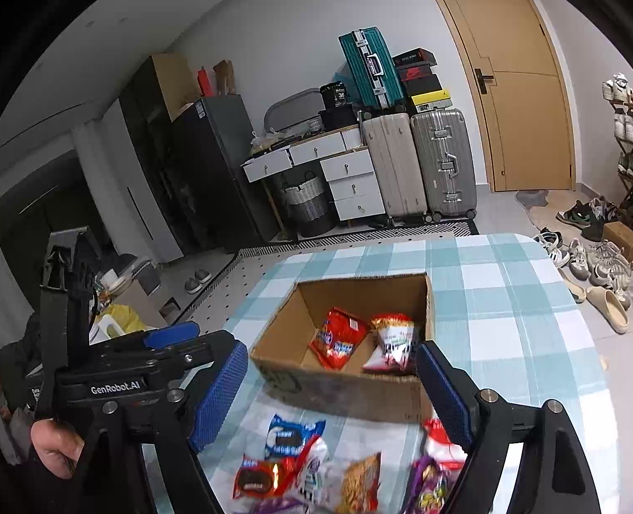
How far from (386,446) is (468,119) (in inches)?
85.38

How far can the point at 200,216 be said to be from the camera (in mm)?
2418

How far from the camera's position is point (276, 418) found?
0.272 m

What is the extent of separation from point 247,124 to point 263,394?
91.95 inches

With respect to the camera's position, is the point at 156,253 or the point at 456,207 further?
the point at 156,253

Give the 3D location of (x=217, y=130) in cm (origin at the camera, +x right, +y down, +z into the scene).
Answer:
(-81.3, -104.0, 177.8)

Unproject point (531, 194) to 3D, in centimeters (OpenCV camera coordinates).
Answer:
(175.8, -57.2, 149.9)

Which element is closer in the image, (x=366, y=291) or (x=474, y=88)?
(x=366, y=291)

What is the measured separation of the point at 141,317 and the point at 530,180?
297.1 centimetres

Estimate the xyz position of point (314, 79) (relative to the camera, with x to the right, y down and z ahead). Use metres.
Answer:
(-0.044, -1.496, 1.751)

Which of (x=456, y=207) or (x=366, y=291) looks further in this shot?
(x=456, y=207)

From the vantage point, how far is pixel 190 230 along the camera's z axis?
8.587 ft

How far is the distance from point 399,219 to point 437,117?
2.527ft

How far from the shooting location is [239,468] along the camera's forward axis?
232mm

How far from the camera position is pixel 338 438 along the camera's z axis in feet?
0.790

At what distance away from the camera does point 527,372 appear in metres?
0.208

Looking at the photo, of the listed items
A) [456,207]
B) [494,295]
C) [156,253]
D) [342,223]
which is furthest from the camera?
[156,253]

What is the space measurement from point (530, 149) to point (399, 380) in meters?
2.328

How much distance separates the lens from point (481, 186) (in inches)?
69.30

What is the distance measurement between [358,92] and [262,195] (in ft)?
3.946

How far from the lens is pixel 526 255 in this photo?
1.254 feet

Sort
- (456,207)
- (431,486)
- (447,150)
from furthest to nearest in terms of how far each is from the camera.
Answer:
1. (456,207)
2. (447,150)
3. (431,486)

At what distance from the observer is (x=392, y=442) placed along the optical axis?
0.704 ft
